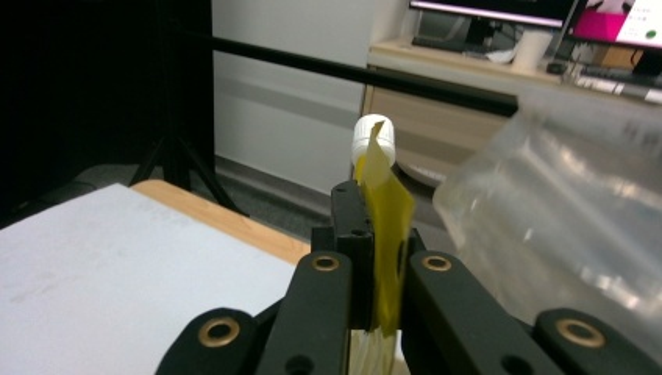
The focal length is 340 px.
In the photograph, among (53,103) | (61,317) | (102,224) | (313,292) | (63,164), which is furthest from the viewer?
(63,164)

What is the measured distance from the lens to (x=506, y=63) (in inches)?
47.38

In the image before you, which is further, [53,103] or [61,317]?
[53,103]

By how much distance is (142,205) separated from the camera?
46.1 cm

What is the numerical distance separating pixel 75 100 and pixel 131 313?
1281 millimetres

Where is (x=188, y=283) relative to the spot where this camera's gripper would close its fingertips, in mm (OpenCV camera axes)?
(-158, 95, 244)

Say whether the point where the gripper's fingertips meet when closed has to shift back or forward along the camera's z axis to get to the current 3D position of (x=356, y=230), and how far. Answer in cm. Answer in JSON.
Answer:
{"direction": "back", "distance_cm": 2.8}

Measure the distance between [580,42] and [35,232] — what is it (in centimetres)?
164.1

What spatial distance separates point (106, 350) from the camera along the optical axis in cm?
28.5

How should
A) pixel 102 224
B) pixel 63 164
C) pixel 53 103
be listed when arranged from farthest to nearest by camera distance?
pixel 63 164
pixel 53 103
pixel 102 224

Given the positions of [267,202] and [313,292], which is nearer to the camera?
[313,292]

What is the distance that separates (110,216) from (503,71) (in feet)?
3.809

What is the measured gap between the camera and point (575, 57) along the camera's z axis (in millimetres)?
1288

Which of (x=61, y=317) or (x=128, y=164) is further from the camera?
(x=128, y=164)

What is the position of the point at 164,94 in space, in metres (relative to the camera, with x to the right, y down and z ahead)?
(-0.614, -0.344, 1.255)

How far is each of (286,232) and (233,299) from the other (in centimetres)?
109.6

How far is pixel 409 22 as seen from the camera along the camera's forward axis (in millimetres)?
1494

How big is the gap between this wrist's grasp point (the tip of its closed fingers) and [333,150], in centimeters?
136.3

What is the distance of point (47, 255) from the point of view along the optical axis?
0.367m

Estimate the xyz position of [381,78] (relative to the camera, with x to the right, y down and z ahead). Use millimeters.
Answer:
(143, -299, 938)

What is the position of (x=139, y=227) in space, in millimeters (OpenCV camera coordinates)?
(-238, 50, 422)

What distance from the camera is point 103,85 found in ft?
4.278

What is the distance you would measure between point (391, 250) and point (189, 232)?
0.398 metres

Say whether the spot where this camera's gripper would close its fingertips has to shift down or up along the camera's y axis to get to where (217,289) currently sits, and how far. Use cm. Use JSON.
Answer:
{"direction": "down", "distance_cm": 10.1}

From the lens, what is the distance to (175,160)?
4.671 feet

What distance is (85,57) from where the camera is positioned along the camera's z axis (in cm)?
121.0

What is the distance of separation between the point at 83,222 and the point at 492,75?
1144mm
